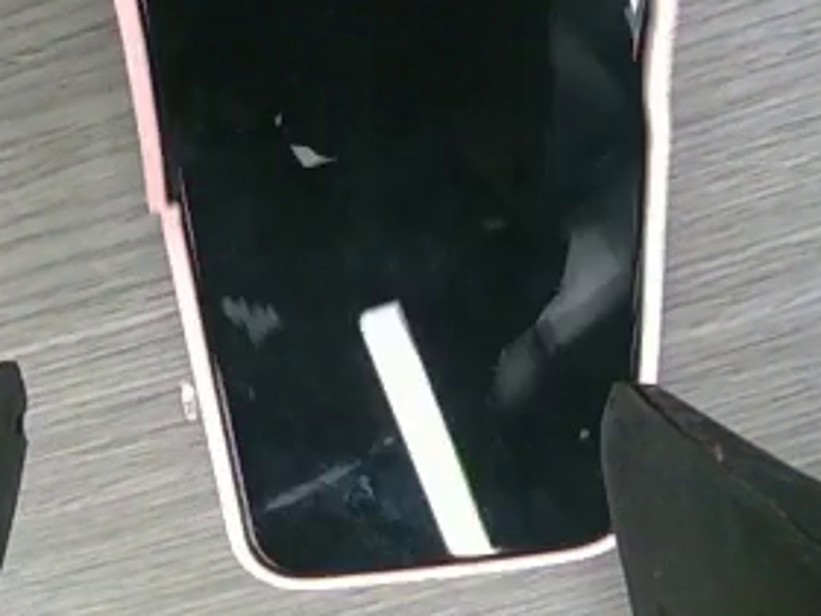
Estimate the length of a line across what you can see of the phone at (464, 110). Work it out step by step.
Actual size ≈ 7.7 cm
Edge pixels: (141, 150), (667, 86)
Size in the image = √((667 − 141)² + (150 − 86)²) = 530 px
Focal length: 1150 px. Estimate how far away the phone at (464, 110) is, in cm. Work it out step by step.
Distance from the camera = focal length × actual size / size in the image = 1150 × 7.7 / 530 = 16.7 cm
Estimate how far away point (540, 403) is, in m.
0.196
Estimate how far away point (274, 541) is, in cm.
20.6
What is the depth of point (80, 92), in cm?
17.7
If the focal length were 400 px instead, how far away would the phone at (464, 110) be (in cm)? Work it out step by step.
Distance from the camera = focal length × actual size / size in the image = 400 × 7.7 / 530 = 5.8 cm
